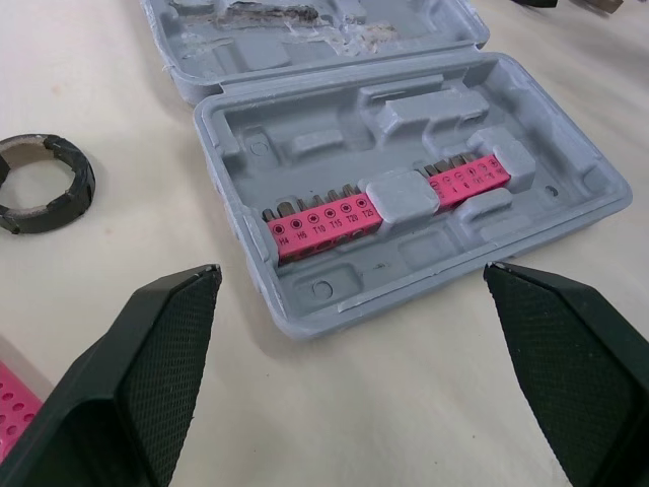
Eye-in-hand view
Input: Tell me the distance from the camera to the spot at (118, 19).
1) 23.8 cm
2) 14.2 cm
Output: 1
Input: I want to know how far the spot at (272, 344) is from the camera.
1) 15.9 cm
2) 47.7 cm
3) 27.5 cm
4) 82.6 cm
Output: 1
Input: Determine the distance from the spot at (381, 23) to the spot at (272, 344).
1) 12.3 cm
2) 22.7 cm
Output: 2
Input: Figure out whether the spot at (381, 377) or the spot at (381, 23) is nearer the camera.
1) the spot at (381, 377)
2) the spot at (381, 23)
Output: 1
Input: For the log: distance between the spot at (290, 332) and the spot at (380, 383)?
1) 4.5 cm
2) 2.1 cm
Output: 1
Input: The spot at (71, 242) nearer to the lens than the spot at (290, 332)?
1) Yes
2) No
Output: 2
